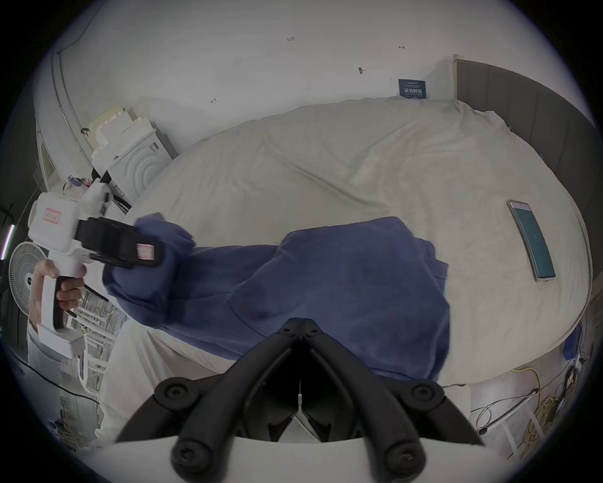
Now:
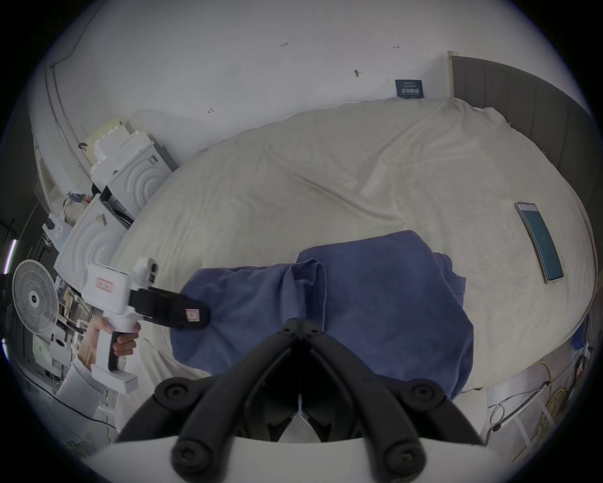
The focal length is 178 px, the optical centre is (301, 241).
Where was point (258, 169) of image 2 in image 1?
[255, 157]
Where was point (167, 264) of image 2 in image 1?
hidden
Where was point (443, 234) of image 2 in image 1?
[429, 224]
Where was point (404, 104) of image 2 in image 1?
[405, 103]
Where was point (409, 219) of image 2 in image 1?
[395, 207]
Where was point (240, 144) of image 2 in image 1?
[241, 134]
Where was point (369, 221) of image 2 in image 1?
[356, 207]
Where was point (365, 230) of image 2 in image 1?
[351, 216]
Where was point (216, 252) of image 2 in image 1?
[209, 233]
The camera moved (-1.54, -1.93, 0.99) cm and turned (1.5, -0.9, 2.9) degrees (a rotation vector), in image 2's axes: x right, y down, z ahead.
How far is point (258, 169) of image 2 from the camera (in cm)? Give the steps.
In image 1: (255, 157)
Lens distortion: too large to triangulate
Depth by eye: about 48.1 cm
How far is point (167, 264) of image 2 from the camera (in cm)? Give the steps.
In image 1: hidden, so can't triangulate
Depth by eye: about 36.6 cm
